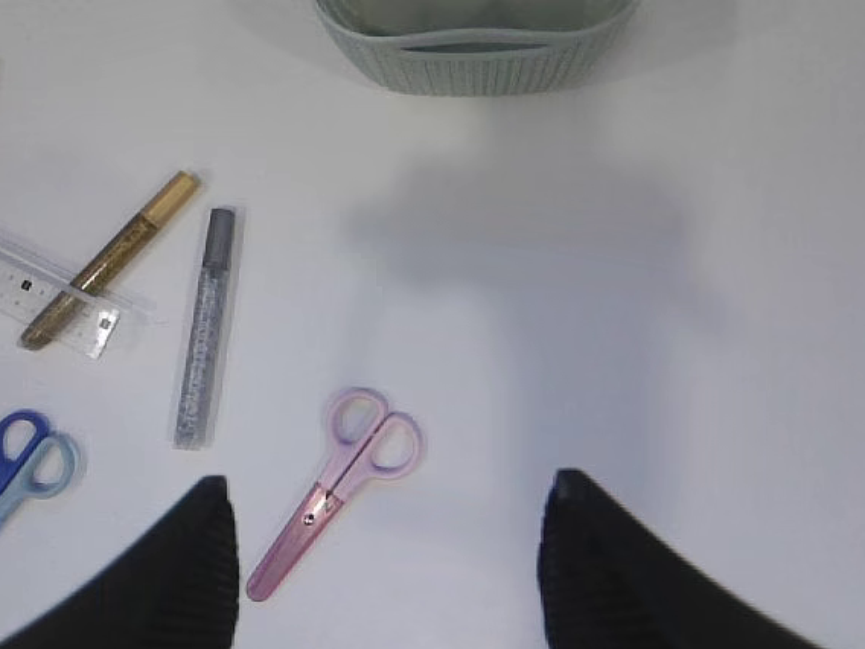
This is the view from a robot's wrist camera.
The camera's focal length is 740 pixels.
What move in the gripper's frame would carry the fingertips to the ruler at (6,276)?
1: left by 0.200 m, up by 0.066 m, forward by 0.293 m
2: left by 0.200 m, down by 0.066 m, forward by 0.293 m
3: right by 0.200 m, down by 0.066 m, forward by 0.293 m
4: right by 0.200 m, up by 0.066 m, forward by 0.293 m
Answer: 2: left by 0.200 m, down by 0.066 m, forward by 0.293 m
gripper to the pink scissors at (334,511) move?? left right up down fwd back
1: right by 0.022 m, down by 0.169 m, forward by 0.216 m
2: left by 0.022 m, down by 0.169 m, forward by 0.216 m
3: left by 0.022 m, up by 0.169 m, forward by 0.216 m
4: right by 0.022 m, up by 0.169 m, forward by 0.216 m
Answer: 2: left by 0.022 m, down by 0.169 m, forward by 0.216 m
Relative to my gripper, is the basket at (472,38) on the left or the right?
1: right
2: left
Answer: 1: right
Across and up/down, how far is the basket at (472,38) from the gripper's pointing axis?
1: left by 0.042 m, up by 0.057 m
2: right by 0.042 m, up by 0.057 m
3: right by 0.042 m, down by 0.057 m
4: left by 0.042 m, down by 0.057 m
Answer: 2: right by 0.042 m, up by 0.057 m
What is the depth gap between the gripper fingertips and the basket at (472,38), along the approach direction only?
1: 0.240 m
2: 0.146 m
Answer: 1: 0.240 m
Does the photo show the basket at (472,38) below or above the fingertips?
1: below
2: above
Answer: 2: above
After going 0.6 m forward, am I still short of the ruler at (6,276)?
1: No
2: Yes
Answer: 1: No
